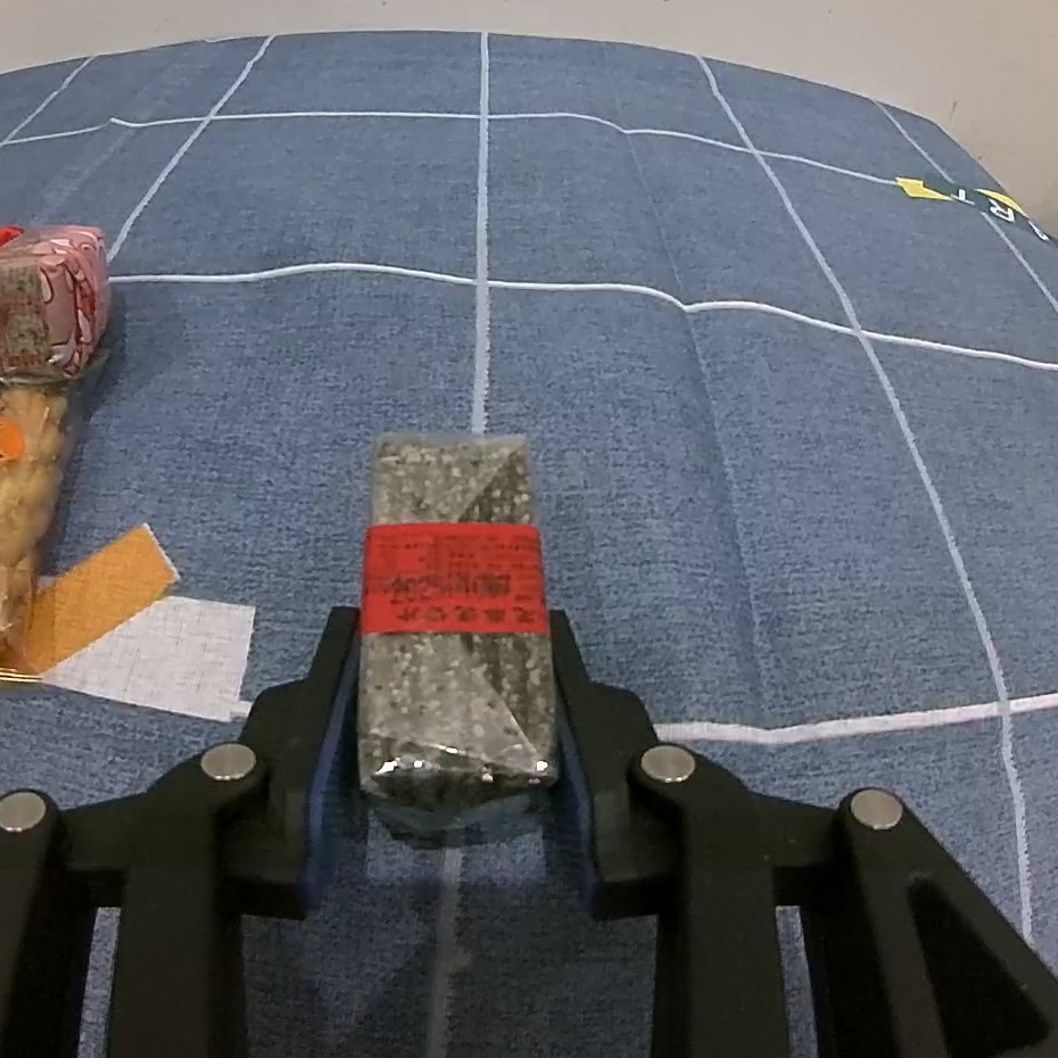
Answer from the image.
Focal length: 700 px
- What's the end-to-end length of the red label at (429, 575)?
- 26 mm.
